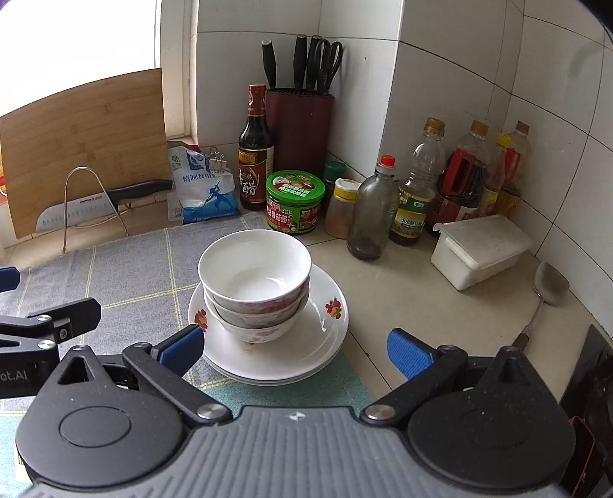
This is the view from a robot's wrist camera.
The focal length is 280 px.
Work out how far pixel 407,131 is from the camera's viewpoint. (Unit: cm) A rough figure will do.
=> 41 centimetres.
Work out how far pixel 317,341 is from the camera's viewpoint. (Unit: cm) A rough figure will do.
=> 31 centimetres.
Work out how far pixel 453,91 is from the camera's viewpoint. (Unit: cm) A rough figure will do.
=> 40 centimetres.
